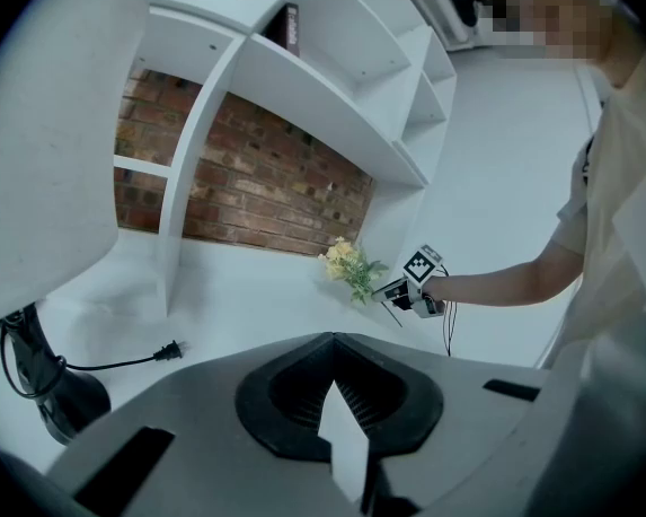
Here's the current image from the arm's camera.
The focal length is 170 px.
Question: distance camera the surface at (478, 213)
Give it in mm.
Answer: It's roughly 653 millimetres from the lens.

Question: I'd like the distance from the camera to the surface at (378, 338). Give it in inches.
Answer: About 17.6 inches from the camera.

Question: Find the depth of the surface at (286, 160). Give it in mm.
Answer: It's 545 millimetres away.

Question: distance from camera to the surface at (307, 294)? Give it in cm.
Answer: 56.0 centimetres or so.

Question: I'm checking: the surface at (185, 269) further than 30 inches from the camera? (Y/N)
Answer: N

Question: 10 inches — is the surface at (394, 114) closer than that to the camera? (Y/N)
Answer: N

